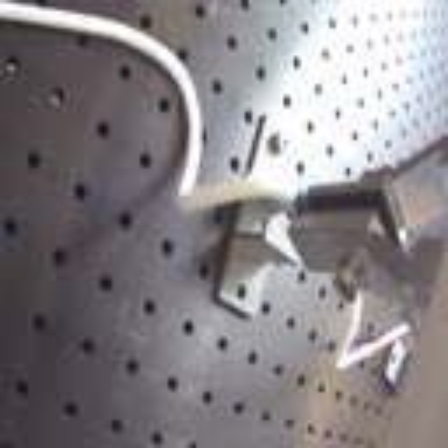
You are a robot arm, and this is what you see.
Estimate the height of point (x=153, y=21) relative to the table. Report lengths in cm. About 0.0 cm.
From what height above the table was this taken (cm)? About 16.8 cm.
